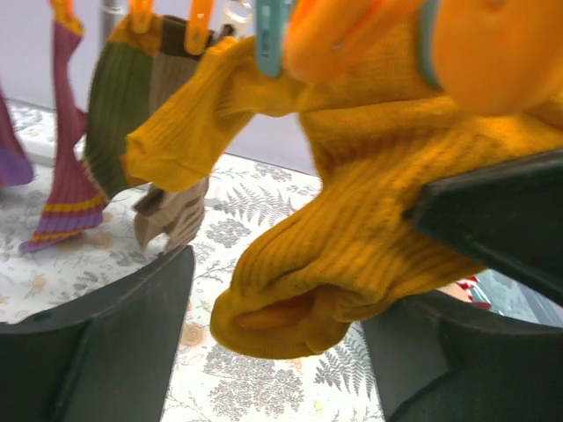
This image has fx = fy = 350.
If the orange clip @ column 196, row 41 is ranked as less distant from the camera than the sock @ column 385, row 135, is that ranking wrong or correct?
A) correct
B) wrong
B) wrong
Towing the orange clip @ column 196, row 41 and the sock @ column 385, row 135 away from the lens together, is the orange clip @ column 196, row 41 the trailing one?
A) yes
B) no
B) no
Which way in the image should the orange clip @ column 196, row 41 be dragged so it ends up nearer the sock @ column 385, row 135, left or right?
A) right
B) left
A) right
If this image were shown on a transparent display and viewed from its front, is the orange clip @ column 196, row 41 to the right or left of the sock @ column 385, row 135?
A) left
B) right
A) left
